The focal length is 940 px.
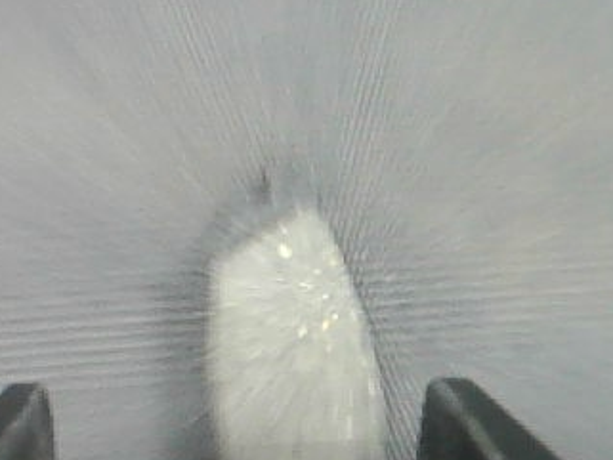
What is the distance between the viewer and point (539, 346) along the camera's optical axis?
0.218 m

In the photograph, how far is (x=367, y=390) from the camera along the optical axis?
209mm

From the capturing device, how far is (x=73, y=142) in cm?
20.3

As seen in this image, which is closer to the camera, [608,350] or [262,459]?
[262,459]

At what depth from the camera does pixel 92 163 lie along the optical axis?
0.666 ft

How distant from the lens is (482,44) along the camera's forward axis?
218mm

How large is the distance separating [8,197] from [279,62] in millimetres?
67

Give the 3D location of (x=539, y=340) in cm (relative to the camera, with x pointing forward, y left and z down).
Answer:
(21.8, -5.2, 2.5)

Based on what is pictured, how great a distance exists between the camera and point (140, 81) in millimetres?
205

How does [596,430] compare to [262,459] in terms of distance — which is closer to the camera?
[262,459]

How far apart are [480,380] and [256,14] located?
3.78 inches

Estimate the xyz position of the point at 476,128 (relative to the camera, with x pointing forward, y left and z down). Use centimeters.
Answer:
(21.7, -3.8, -2.3)

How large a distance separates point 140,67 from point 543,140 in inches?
3.65

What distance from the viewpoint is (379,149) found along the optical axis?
0.213 meters

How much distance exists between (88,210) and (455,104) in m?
0.086

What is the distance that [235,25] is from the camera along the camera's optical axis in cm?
20.9

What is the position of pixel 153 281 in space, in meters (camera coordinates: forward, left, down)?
(0.204, 0.033, 0.011)

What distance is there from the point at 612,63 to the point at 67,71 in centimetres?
12.4

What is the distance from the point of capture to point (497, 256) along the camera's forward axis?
0.712 ft

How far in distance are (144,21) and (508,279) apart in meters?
0.100
